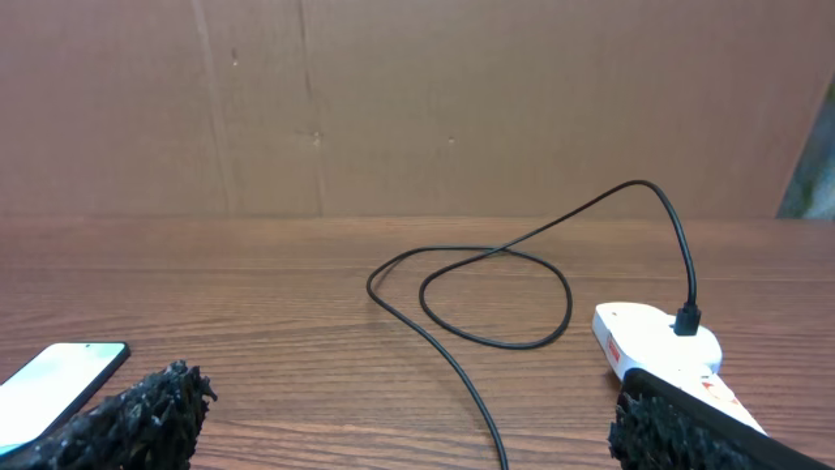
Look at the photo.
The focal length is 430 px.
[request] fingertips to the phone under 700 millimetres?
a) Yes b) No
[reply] a
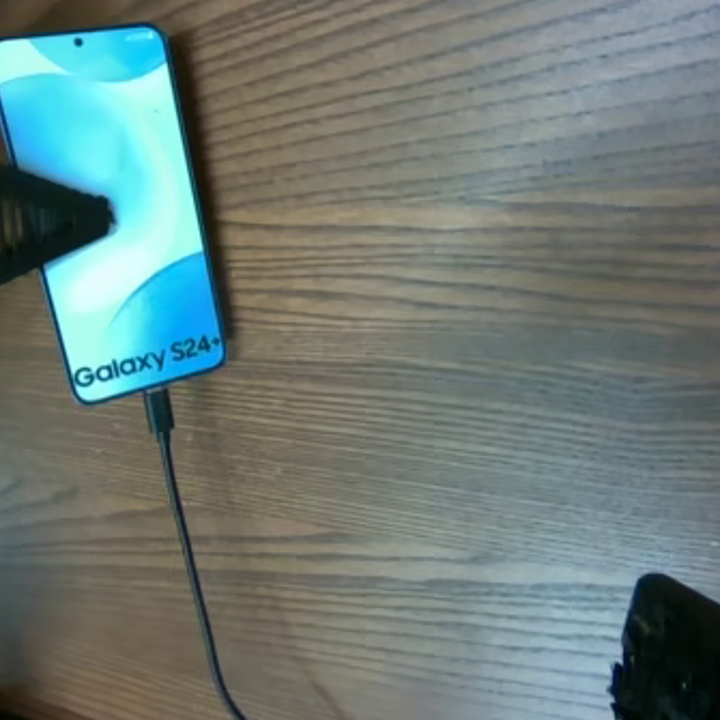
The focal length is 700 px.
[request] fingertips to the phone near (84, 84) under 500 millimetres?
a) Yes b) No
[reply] a
